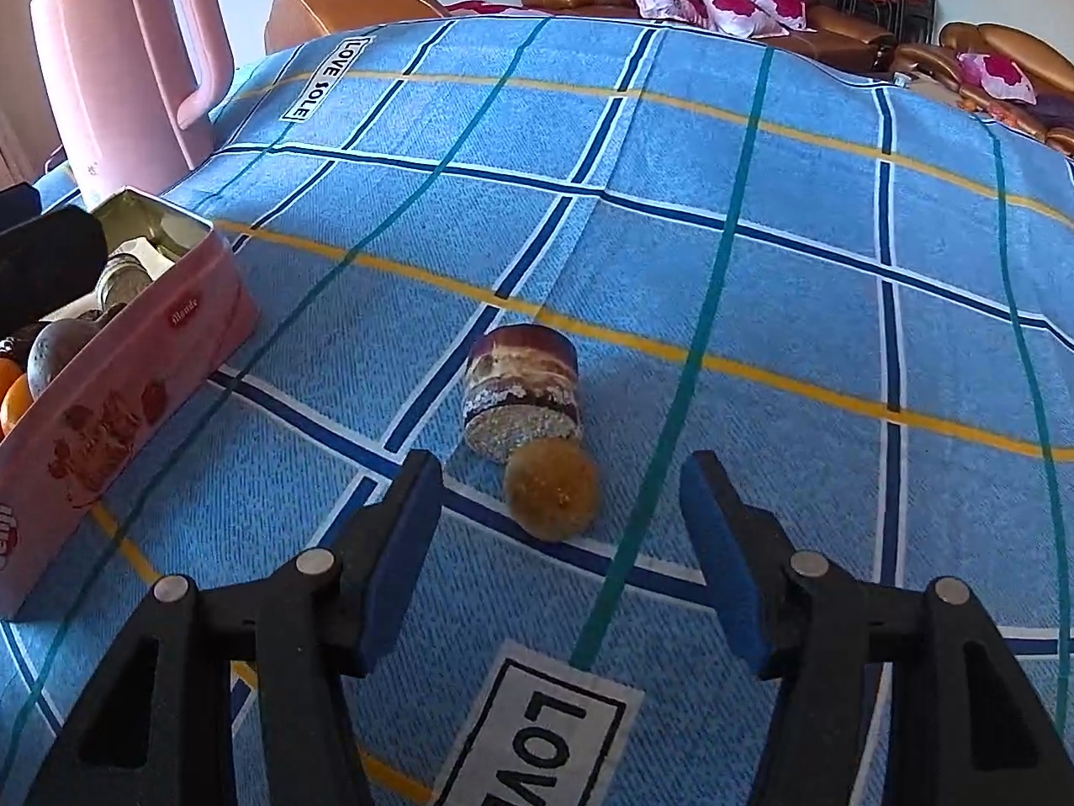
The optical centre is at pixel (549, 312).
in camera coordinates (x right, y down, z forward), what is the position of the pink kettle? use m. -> (-0.320, -0.135, 0.285)
